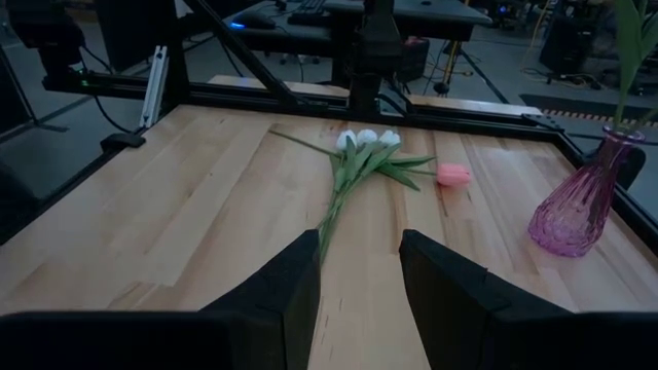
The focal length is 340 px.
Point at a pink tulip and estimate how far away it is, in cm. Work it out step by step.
Position in the image: (453, 175)
Opposite edges: (437, 174), (470, 174)
Size in the image = 470 - 437 = 33 px
True size: about 4.6 cm
Distance from the camera = focal length * true size / size in the image = 340 * 4.6 / 33 = 47.4 cm
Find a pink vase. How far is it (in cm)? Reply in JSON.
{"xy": [565, 229], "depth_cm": 37.0}
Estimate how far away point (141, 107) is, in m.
0.663
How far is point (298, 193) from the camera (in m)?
0.442
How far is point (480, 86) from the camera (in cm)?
334.0
